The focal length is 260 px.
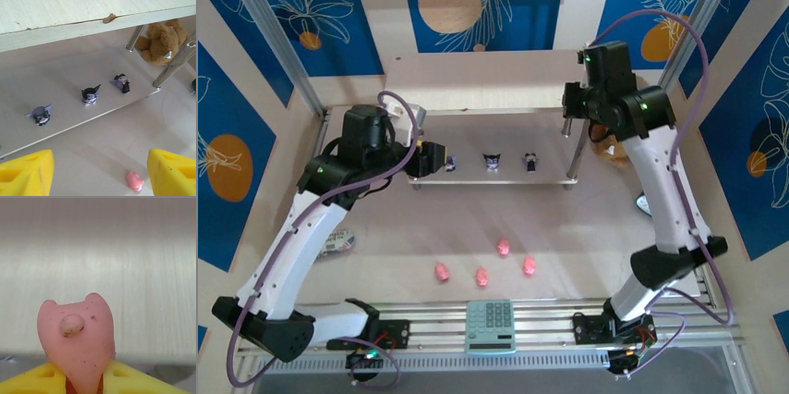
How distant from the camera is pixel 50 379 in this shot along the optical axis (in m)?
0.076

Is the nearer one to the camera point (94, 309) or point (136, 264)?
point (94, 309)

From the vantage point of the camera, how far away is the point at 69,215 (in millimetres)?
172

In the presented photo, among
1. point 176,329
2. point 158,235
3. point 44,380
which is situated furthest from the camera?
point 158,235

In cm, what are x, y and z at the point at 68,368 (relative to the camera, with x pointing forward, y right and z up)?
(8.0, -0.9, -2.1)

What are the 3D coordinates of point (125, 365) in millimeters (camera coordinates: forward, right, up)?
(87, 9, -22)

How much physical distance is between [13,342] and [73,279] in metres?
0.049

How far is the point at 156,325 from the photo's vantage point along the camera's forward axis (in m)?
0.140

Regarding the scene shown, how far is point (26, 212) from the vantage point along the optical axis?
176mm

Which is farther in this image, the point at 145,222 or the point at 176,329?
the point at 145,222

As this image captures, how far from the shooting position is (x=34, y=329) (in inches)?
5.72

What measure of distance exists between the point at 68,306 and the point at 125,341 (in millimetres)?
61

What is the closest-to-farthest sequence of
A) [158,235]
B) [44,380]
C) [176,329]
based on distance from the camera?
[44,380]
[176,329]
[158,235]

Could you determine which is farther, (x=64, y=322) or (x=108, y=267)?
(x=108, y=267)

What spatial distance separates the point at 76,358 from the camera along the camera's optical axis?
8.0cm

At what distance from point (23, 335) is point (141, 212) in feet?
0.341

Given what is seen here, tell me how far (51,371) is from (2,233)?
0.396 ft

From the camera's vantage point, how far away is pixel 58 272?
157 millimetres

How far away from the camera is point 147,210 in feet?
0.547

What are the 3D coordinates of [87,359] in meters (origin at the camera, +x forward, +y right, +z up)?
(0.080, -0.003, -0.019)

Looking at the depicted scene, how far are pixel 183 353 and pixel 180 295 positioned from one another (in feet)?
0.100

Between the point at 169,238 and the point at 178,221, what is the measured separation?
0.013 m

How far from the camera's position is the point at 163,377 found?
1.004ft
